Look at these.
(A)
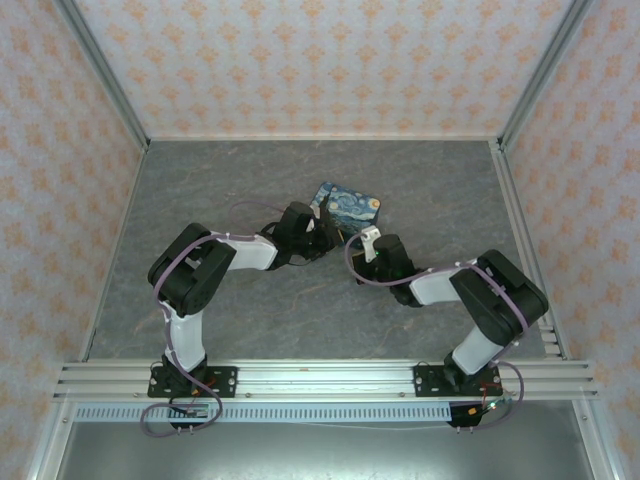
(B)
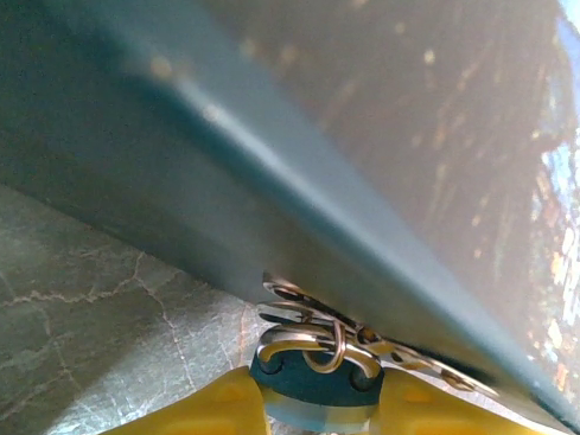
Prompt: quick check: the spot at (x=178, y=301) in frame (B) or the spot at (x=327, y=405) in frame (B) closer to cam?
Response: The spot at (x=327, y=405) in frame (B).

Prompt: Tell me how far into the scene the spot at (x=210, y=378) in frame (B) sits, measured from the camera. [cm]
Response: Approximately 11.7 centimetres.

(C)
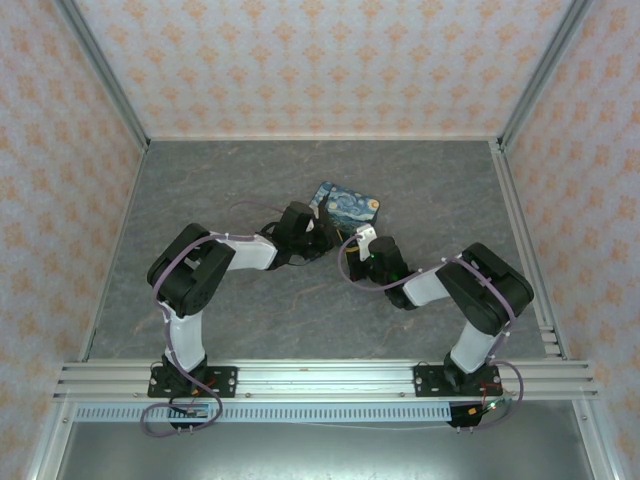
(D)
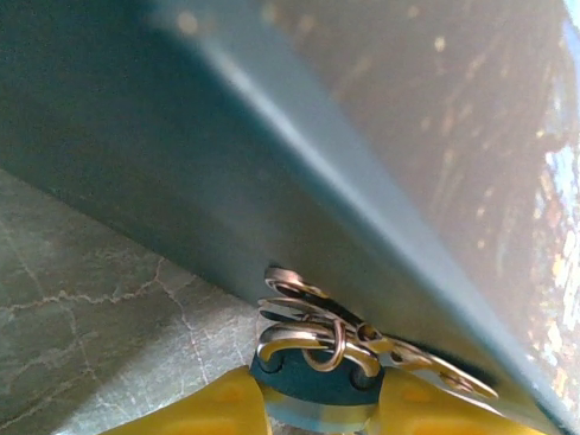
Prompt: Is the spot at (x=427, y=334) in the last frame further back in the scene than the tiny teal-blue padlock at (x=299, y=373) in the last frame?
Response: No.

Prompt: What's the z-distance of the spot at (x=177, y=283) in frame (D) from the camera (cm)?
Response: Approximately 10.5 centimetres.

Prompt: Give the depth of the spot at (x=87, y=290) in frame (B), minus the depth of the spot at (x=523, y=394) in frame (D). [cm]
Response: 2.1 centimetres.

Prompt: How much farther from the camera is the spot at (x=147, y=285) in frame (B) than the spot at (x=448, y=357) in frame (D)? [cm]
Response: 3.0 centimetres.

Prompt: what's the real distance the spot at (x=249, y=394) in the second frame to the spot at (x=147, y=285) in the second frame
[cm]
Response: Approximately 3.5 centimetres.

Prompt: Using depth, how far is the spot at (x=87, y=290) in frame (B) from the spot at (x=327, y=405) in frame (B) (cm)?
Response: Approximately 5.0 centimetres.

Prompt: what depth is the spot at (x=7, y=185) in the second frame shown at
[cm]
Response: Approximately 7.8 centimetres.

